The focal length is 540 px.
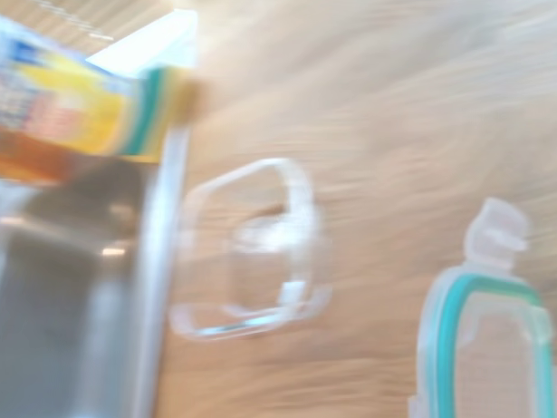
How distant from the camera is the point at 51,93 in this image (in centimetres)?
56.3

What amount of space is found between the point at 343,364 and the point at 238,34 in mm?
360

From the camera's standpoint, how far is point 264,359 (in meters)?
0.432

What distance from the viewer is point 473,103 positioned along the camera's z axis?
0.371 metres

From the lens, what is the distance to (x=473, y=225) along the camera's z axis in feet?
1.139

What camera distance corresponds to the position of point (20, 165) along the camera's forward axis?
26.94 inches

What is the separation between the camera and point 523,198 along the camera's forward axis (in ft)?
1.092

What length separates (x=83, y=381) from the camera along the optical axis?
2.585ft

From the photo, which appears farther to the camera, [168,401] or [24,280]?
[24,280]

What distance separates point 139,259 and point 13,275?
0.303 meters

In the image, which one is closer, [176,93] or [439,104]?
[439,104]

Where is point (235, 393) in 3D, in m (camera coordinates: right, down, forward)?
(-0.034, 0.150, 0.441)

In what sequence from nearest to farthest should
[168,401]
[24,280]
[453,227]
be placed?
[453,227], [168,401], [24,280]

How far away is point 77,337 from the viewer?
2.634ft

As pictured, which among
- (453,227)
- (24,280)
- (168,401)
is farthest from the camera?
(24,280)

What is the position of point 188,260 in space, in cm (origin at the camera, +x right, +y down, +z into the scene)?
(-8.8, 5.0, 53.0)

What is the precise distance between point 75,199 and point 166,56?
238 millimetres

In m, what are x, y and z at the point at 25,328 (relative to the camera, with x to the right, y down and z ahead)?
(-0.353, 0.167, 0.766)

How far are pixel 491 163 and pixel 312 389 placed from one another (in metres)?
0.200

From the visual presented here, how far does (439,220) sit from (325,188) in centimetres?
10.5

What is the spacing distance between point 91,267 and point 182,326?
0.366 m

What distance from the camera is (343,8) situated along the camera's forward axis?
478mm
